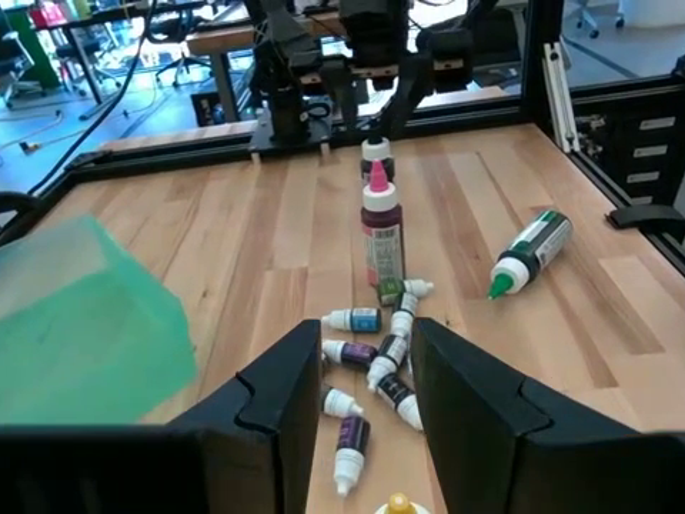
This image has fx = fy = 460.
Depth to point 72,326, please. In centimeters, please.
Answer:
Approx. 43.7 centimeters
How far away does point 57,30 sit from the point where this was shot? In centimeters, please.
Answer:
Approx. 411.3 centimeters
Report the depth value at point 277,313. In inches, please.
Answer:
Approx. 16.4 inches
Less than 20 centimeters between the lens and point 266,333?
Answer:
No
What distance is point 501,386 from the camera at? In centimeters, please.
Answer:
Approx. 7.1 centimeters
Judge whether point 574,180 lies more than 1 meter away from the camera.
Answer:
No
